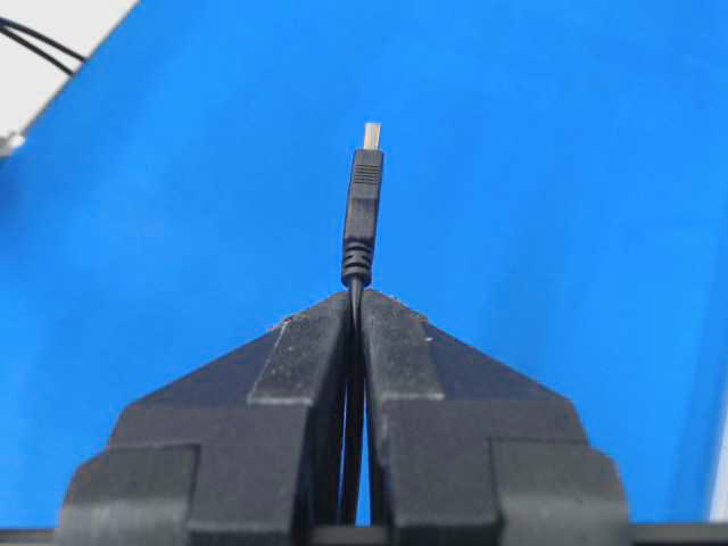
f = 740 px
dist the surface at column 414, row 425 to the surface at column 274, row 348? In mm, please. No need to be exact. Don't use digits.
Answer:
Thirty-five millimetres.
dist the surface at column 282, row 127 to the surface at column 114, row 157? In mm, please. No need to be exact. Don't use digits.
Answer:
Sixty-four millimetres.
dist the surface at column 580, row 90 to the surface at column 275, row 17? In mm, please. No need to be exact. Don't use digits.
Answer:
One hundred thirty-one millimetres.
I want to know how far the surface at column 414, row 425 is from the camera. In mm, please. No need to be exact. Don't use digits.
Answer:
Ninety millimetres.
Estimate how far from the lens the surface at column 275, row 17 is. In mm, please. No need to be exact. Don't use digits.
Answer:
Three hundred seventeen millimetres.
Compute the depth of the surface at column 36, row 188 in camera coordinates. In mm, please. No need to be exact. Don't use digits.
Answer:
Two hundred sixty-eight millimetres.
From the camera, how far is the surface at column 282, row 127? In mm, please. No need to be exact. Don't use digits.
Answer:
Two hundred eighty-four millimetres.
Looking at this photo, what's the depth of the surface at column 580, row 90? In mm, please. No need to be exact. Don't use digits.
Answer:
Two hundred ninety-six millimetres.
